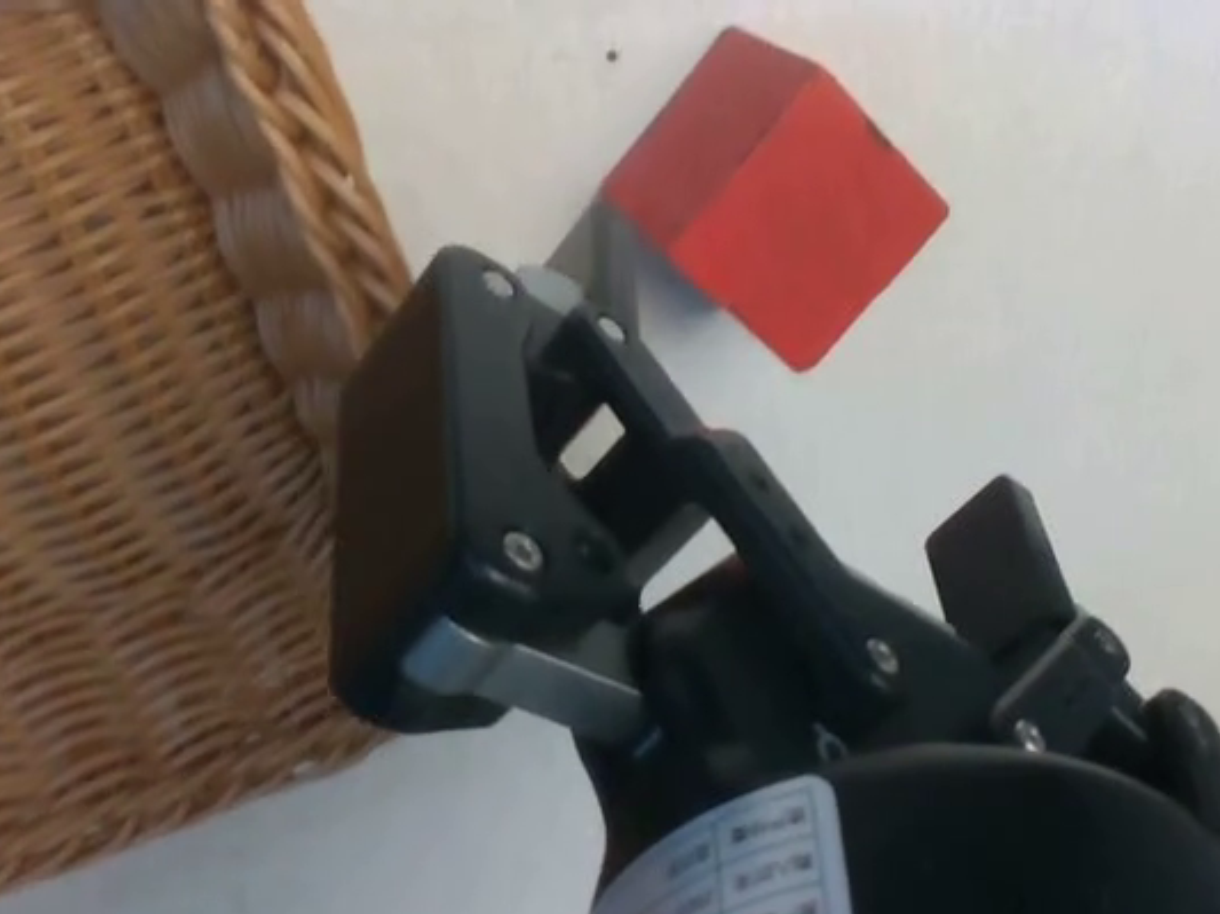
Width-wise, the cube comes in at 7 cm.
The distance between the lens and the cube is 30 cm.
